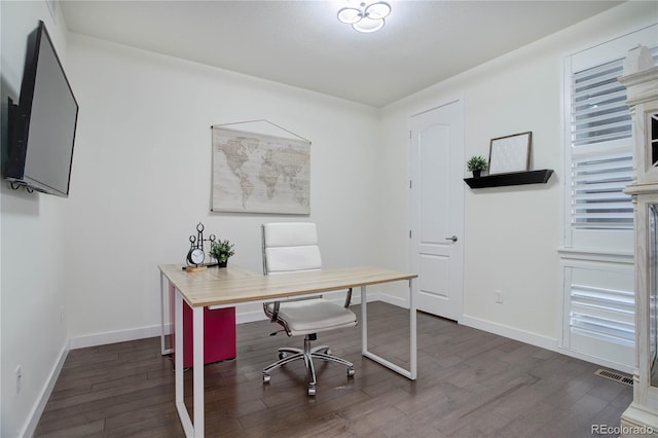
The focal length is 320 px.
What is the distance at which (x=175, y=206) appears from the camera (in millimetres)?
3342

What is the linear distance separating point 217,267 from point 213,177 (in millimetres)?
1171

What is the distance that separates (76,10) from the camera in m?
2.59

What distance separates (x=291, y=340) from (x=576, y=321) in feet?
8.19

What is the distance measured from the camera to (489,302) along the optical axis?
3.42 metres

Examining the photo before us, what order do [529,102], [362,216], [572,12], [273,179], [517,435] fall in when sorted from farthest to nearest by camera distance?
[362,216]
[273,179]
[529,102]
[572,12]
[517,435]

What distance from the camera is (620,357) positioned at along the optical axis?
2484mm

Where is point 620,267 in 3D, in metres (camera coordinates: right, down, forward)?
(2.24, 0.38, 2.49)

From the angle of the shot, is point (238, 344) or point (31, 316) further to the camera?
point (238, 344)

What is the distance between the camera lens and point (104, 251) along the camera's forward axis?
9.90ft

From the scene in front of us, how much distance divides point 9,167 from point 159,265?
170cm

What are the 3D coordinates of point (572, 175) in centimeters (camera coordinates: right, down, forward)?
(209, -38, 279)

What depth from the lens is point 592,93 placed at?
2.69m

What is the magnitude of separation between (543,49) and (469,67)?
0.73 metres

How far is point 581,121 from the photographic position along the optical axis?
274cm

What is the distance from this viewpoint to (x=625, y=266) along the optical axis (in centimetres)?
247

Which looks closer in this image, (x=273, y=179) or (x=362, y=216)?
(x=273, y=179)

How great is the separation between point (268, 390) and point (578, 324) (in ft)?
8.48

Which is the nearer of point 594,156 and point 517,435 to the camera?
point 517,435

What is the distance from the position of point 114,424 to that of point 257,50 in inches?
125

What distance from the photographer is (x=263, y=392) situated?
217 cm

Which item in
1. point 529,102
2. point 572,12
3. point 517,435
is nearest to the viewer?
point 517,435

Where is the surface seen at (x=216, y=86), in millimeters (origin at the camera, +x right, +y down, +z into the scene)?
(-1241, -1457, 3576)
